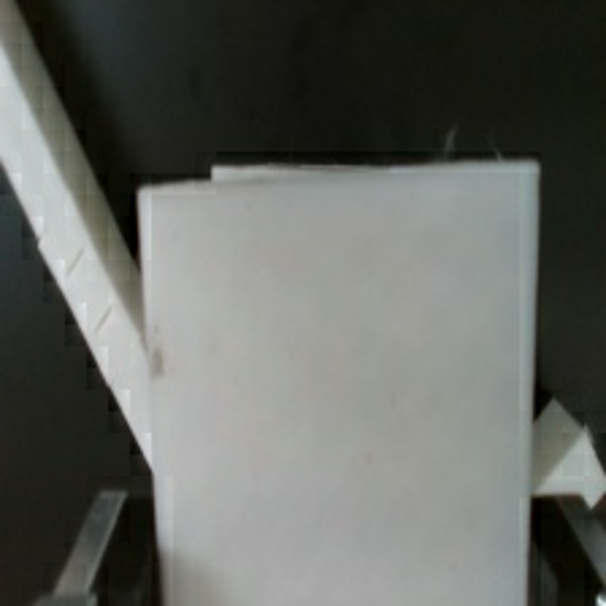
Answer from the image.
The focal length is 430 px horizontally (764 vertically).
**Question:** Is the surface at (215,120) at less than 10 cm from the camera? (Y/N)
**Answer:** N.

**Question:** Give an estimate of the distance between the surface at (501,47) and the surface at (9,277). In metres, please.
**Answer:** 0.272 m

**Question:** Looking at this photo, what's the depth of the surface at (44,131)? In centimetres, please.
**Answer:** I'd estimate 20.5 cm.

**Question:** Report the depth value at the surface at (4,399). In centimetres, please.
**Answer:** It's about 24.4 cm away.

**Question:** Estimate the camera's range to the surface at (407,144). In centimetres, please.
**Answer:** It's about 22.2 cm away.

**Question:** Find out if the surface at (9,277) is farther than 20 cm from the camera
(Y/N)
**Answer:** Y.

